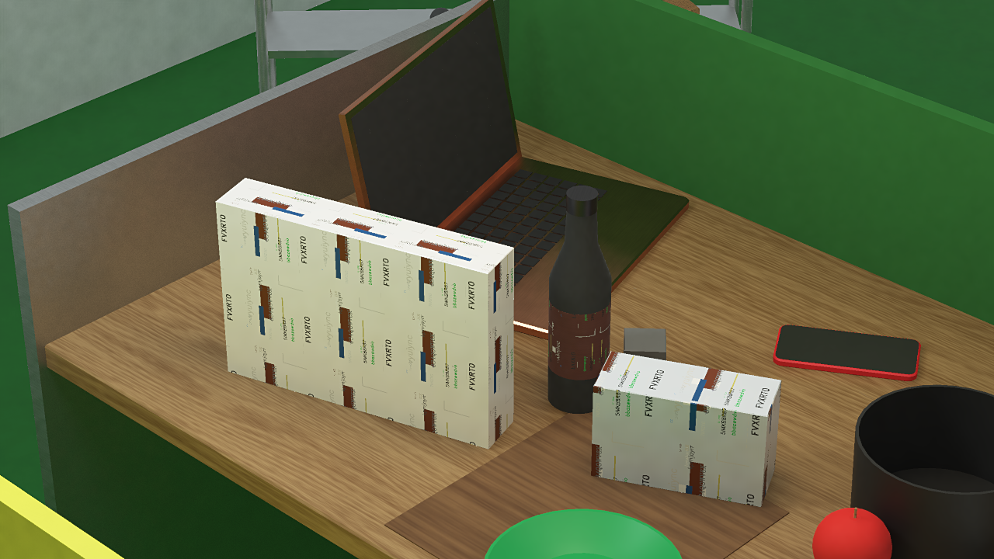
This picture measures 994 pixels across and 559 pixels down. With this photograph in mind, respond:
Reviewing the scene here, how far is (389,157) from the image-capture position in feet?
8.058

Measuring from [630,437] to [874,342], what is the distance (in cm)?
35.2

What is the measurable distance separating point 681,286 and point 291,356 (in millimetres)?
449

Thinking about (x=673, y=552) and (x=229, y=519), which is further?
(x=229, y=519)

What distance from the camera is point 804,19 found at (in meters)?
5.222

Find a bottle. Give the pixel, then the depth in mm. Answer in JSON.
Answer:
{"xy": [578, 307], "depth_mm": 2214}

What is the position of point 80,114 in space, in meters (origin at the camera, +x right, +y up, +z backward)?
(-0.865, 0.343, -4.827)

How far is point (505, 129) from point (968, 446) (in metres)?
0.735

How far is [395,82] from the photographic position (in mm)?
2457

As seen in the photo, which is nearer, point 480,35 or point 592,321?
point 592,321

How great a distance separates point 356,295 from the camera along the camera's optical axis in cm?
221.4

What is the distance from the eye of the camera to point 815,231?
2541 millimetres

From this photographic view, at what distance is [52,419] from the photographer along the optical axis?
2.433 m

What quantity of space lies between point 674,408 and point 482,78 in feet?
2.063

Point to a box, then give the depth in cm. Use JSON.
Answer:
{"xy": [685, 428], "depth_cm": 212.8}

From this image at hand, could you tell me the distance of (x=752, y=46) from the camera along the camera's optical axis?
250.1 centimetres

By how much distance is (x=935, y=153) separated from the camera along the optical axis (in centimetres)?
238.3

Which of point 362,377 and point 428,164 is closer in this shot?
point 362,377

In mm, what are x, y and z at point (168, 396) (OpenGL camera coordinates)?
(-326, -116, -2307)
